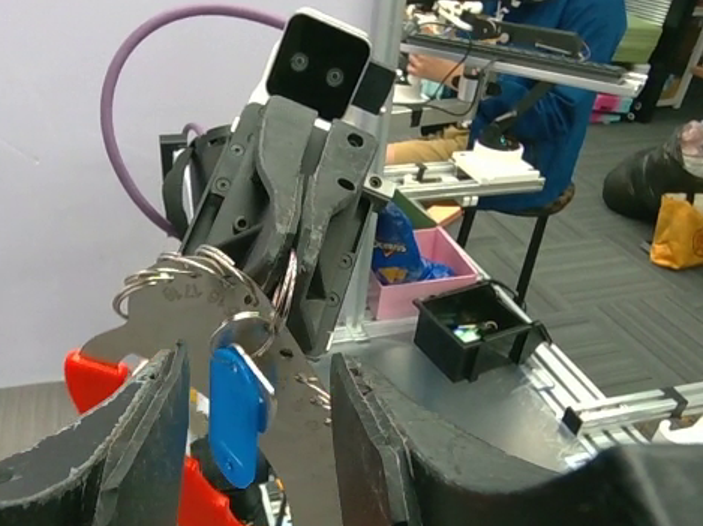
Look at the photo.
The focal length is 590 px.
> Quick one: depth of the blue tag at x=239, y=406? A rough figure will do.
around 16cm
